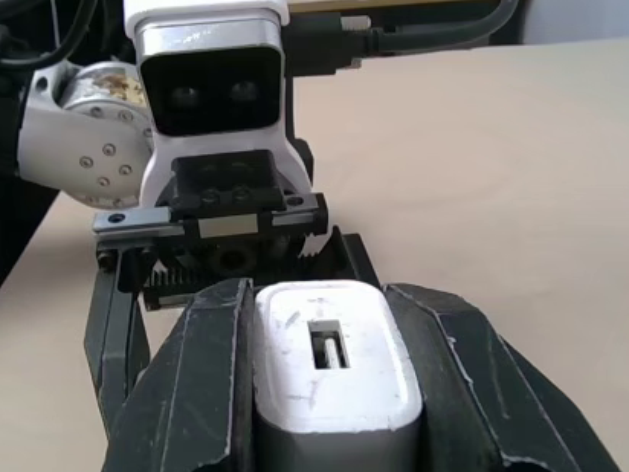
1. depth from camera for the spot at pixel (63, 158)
264 mm
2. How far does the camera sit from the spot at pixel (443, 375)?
73 mm
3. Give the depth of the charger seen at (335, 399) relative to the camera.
76 mm
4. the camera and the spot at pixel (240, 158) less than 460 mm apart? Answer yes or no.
yes
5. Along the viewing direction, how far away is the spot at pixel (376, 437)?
73 mm
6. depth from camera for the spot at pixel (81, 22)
209 mm
